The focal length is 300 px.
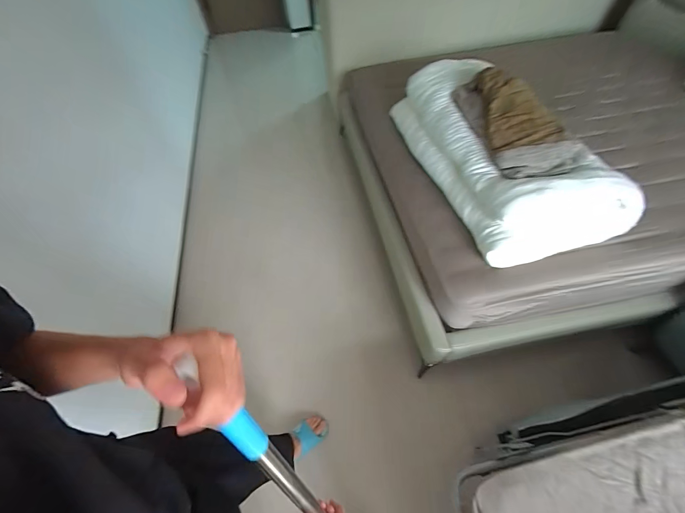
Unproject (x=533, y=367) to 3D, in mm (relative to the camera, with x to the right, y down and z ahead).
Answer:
(974, 568, 1540)

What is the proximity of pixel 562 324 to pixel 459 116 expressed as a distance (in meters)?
0.941

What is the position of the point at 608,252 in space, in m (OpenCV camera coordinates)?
(0.956, -0.013, 1.086)

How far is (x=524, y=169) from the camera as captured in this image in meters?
1.059

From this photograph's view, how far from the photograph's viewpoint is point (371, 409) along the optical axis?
1.651 meters

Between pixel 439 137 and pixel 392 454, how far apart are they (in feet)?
5.151

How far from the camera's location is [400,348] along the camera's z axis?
162.0cm

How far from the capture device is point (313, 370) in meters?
1.727

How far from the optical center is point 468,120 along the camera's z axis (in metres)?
1.264

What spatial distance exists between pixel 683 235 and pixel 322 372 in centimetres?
167.1

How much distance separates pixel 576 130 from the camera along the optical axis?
144.6 centimetres

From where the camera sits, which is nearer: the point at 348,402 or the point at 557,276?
the point at 557,276

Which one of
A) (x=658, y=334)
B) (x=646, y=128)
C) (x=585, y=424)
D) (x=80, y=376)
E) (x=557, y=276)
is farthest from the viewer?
(x=646, y=128)

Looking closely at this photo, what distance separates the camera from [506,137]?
1.108 meters

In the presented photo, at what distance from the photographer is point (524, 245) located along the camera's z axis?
1.054 meters

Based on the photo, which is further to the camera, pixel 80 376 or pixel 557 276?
pixel 557 276

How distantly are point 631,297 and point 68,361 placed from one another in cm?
167.7

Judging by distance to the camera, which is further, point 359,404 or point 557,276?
point 359,404

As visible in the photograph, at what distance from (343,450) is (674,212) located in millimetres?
1803

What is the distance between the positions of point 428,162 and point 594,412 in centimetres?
107.7

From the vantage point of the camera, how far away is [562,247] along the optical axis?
108.7cm

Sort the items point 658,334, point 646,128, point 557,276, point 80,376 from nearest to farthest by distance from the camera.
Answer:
point 80,376
point 557,276
point 658,334
point 646,128

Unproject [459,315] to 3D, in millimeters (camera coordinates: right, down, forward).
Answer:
(427, 215, 1104)
